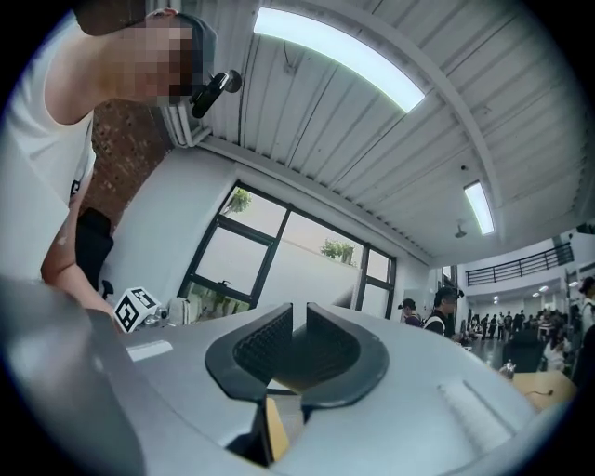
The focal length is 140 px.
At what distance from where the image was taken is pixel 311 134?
1391mm

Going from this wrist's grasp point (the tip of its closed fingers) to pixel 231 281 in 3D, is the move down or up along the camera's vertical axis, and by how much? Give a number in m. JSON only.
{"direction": "down", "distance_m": 0.546}

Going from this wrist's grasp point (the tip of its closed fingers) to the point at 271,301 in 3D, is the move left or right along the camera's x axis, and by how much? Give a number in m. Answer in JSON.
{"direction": "left", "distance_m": 0.366}

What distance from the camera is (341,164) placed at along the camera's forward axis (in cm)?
163.9

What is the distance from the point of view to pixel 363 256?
100.73 inches

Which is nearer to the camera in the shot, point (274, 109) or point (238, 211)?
point (274, 109)

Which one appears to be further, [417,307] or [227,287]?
[417,307]

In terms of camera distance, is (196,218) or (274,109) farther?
(196,218)

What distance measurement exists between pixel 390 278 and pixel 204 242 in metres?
3.482

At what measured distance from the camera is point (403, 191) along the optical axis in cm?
163.6

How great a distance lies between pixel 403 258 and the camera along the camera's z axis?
265.7 cm

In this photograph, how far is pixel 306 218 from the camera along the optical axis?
92.27 inches

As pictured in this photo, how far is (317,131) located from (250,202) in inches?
53.71

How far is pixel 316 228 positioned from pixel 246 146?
169.0cm

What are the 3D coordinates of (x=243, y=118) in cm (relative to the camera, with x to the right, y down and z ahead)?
(-68.8, -143.3, 136.3)

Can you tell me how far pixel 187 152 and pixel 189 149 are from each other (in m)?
0.063

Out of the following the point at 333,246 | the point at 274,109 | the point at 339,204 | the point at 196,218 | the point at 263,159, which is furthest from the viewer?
the point at 333,246

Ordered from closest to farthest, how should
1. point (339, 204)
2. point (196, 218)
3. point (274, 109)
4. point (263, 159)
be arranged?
point (274, 109)
point (196, 218)
point (263, 159)
point (339, 204)

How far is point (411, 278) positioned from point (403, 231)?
3.546 ft

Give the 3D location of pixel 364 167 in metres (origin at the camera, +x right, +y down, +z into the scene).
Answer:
(0.818, -0.844, 1.565)

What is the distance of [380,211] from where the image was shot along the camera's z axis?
2164 mm

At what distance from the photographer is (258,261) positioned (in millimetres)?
1879

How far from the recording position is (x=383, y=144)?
3.980ft

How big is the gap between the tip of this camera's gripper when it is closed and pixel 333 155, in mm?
1842

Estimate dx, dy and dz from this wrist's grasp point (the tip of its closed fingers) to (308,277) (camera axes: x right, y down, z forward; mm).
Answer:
(142, 587, 1970)

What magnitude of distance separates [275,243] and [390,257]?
2.551 meters

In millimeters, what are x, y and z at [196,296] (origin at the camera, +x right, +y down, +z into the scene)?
(-1333, 791, 1508)
